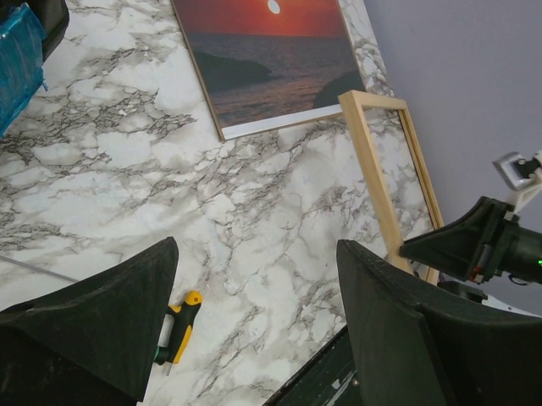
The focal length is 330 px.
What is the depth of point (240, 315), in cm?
42.9
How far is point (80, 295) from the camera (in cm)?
8.4
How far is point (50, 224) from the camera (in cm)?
31.2
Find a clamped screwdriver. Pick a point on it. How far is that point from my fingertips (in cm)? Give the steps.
Where the fingertips would meet: at (259, 248), depth ≈ 14.9 cm
Clamped screwdriver: at (183, 313), depth ≈ 36.6 cm
Forward = object depth − fingertip depth = 36.6 − 14.9 = 21.7 cm
Right of the fingertips ≈ -9.3 cm
Down from the fingertips ≈ 9.9 cm
Straight-line distance = √(forward² + right² + down²) = √(21.7² + (-9.3)² + 9.9²) = 25.6 cm
